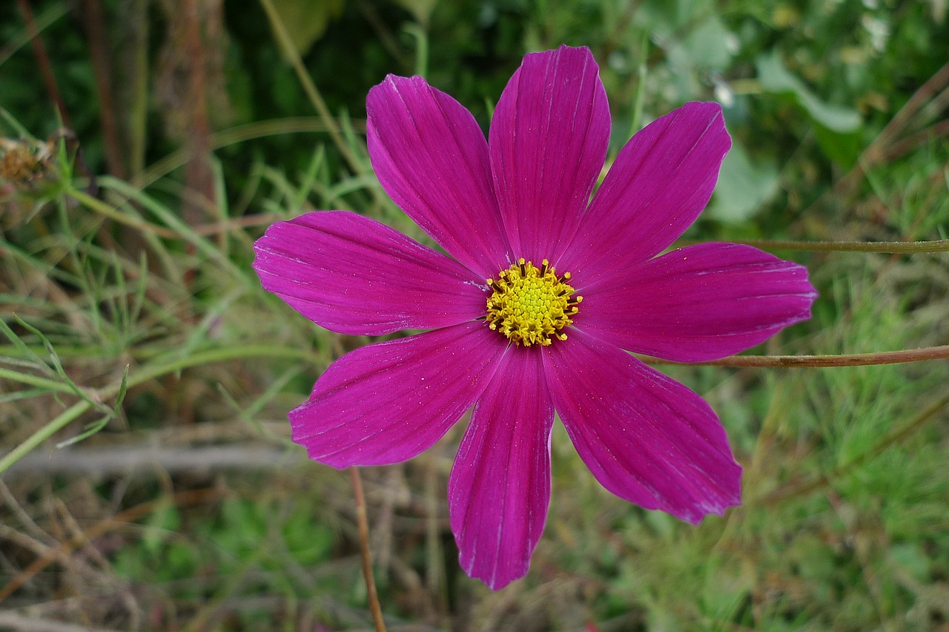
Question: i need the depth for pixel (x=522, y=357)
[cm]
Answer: Roughly 14.3 cm.

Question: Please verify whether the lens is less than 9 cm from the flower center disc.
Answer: No.

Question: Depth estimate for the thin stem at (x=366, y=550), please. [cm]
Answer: Roughly 13.5 cm.

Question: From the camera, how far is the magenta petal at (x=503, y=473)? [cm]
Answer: Roughly 12.6 cm.

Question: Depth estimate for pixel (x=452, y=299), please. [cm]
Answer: Roughly 14.3 cm.

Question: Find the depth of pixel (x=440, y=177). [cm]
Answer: Roughly 13.4 cm.

